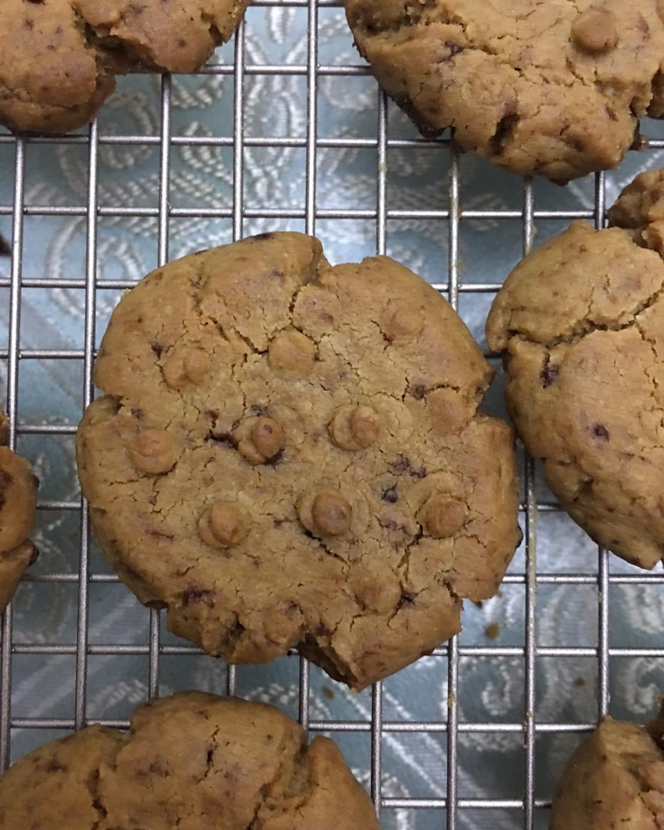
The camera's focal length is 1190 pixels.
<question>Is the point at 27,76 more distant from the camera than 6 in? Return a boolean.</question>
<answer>true</answer>
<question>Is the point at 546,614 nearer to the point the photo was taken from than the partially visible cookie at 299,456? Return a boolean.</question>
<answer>false</answer>
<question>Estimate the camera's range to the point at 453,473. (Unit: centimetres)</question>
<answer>19.6 cm</answer>
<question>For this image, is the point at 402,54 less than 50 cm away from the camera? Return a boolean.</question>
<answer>true</answer>
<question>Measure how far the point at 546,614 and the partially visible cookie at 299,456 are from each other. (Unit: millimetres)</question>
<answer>69 mm</answer>
